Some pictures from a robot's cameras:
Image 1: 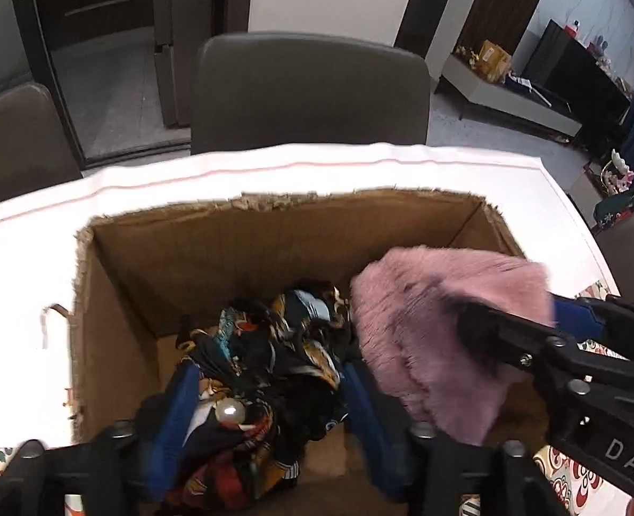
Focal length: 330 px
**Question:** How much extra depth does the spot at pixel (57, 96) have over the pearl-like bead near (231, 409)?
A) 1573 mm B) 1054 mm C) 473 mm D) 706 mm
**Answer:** D)

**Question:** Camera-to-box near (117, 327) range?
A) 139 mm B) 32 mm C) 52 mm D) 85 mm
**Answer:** A)

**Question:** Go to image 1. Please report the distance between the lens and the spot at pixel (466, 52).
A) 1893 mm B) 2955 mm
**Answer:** A)

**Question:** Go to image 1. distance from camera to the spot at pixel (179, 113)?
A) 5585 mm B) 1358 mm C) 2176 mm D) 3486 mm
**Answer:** B)

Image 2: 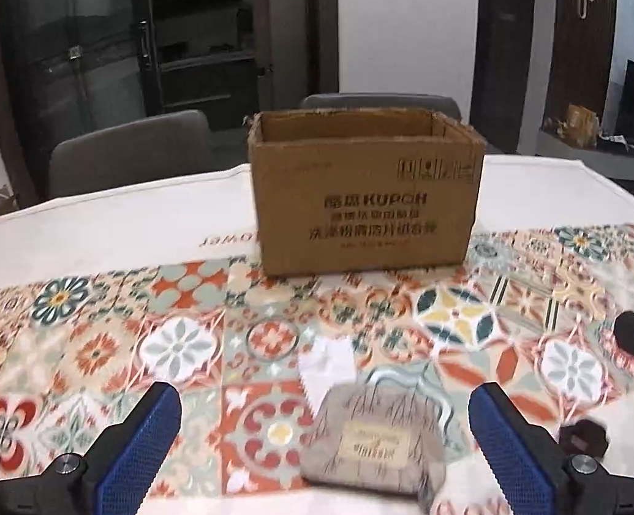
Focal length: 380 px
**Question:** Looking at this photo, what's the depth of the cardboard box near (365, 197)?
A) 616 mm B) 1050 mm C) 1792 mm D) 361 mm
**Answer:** D)

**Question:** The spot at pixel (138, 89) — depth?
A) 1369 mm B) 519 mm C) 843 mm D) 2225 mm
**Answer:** A)

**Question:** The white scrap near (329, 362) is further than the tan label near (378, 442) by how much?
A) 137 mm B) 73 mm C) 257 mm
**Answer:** B)

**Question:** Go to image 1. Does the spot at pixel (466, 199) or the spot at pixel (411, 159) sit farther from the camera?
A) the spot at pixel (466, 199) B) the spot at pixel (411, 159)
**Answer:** B)

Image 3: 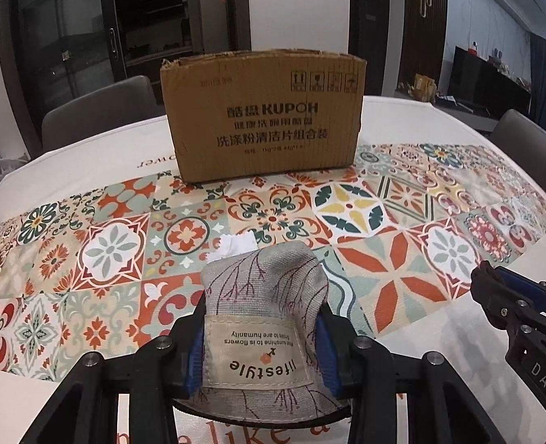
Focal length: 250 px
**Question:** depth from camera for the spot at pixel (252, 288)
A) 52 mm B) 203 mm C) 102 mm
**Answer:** C)

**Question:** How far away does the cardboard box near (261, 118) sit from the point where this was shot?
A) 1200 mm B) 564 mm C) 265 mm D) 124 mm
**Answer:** C)

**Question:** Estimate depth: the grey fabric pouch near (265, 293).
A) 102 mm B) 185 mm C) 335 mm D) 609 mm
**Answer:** A)

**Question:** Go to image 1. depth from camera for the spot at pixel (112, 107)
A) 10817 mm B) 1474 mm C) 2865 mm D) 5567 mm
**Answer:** B)

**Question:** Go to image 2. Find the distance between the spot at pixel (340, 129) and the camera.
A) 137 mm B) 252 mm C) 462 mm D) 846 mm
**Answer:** C)

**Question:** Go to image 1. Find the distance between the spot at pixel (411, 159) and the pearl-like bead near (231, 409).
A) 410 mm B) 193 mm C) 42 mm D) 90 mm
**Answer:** A)

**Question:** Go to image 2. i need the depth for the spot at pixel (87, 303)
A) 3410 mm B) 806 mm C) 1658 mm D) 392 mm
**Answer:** D)

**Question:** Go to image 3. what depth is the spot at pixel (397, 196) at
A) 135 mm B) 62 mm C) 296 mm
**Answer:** C)

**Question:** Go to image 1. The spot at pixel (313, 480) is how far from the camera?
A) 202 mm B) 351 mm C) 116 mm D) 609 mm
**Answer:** A)

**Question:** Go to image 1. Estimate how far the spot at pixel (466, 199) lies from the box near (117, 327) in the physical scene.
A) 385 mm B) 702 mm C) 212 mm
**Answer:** C)

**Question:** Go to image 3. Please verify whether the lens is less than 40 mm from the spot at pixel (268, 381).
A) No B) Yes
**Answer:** A)

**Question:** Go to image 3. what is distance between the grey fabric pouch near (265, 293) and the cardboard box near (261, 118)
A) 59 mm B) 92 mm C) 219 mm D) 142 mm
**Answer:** C)

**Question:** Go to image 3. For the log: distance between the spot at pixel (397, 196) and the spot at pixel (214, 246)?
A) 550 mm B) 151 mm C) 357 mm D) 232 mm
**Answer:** D)

